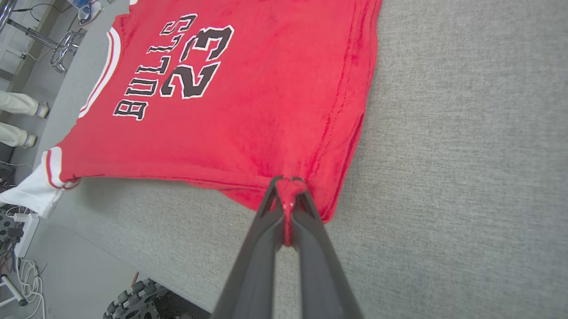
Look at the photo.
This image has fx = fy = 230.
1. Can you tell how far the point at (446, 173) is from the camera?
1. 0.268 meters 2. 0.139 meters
2
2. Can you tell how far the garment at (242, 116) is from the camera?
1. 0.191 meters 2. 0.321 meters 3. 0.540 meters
1
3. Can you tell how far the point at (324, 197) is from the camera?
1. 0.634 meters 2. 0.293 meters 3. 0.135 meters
3
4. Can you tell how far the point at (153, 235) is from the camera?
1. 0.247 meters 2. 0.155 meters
1
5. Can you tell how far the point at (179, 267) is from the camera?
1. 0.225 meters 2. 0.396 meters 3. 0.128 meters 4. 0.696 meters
1
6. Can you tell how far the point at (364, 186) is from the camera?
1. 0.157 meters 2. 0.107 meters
1
